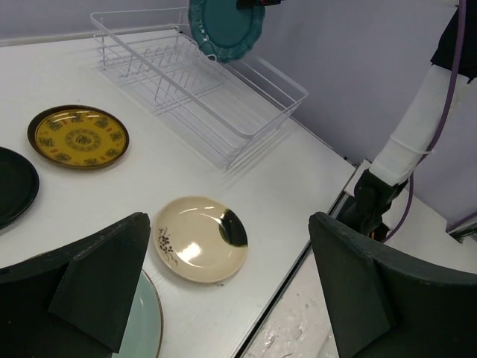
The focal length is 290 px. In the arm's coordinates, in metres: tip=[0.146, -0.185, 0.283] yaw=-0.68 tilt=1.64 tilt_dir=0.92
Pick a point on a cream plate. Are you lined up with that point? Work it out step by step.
Cream plate: at (199, 234)
Spot straight below the gripper: (150, 347)
Error right in the image ≈ 0.045 m
Error up in the image ≈ 0.170 m
Image right, in the arm's axes = (cos(yaw), sin(yaw)) = (cos(-0.68), sin(-0.68)) = (0.778, -0.629)
Image up, in the arm's axes = (-sin(yaw), cos(yaw)) = (0.629, 0.778)
Move = error right × image right + error up × image up = 0.045 × (0.778, -0.629) + 0.170 × (0.629, 0.778) = (0.142, 0.104) m
Target = tip + move = (0.146, -0.185) + (0.142, 0.104) = (0.288, -0.081) m
Distance to move = √(0.142² + 0.104²) = 0.176 m
Lined up (within 0.02 m)? 0.176 ≥ 0.02, so no
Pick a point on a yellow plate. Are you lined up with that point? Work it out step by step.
Yellow plate: at (80, 137)
Spot straight below the gripper: (150, 347)
Error right in the image ≈ -0.182 m
Error up in the image ≈ 0.307 m
Image right, in the arm's axes = (cos(yaw), sin(yaw)) = (cos(-0.68), sin(-0.68)) = (0.778, -0.629)
Image up, in the arm's axes = (-sin(yaw), cos(yaw)) = (0.629, 0.778)
Move = error right × image right + error up × image up = -0.182 × (0.778, -0.629) + 0.307 × (0.629, 0.778) = (0.052, 0.353) m
Target = tip + move = (0.146, -0.185) + (0.052, 0.353) = (0.198, 0.168) m
Distance to move = √(0.052² + 0.353²) = 0.357 m
Lined up (within 0.02 m)? 0.357 ≥ 0.02, so no
